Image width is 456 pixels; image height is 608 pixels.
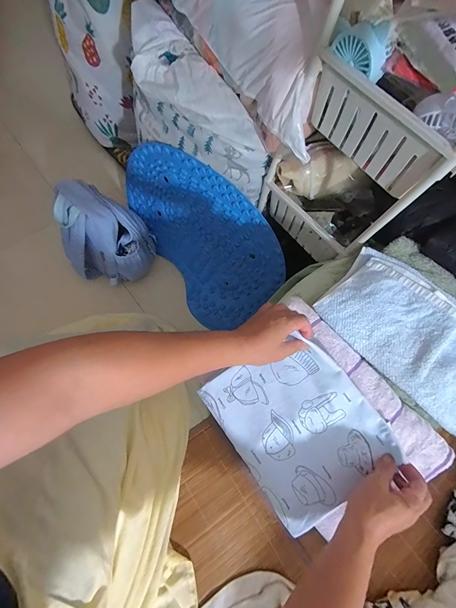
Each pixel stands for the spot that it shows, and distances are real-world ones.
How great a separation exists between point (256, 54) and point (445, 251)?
1.494 feet

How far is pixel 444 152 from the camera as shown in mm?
382

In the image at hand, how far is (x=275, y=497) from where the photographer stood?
1.441 feet

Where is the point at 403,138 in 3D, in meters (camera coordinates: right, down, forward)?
(0.250, -0.235, 0.420)

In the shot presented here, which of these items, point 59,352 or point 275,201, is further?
point 275,201

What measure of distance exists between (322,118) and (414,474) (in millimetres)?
565

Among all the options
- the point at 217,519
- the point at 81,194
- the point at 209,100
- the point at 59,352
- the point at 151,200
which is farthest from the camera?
the point at 151,200

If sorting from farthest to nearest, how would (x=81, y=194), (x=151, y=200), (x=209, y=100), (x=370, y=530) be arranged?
1. (x=151, y=200)
2. (x=81, y=194)
3. (x=209, y=100)
4. (x=370, y=530)

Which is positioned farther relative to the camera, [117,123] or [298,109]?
[117,123]

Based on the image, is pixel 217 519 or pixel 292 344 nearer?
pixel 292 344

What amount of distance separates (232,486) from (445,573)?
33.9 centimetres

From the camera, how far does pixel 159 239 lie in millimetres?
1057

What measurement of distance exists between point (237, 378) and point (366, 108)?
1.482 feet

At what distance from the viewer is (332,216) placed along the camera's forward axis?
636 mm

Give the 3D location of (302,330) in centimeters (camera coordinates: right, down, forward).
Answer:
(10.8, 3.8, 42.8)

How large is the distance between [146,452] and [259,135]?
2.019 feet

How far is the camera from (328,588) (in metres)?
0.32

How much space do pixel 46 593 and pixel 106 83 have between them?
4.063 ft

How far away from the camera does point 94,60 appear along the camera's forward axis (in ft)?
3.01

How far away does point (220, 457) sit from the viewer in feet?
1.64

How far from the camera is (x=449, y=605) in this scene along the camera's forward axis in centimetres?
41.0

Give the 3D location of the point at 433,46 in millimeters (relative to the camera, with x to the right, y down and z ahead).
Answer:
(260, -325, 373)

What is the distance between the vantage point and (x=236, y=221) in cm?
79.2
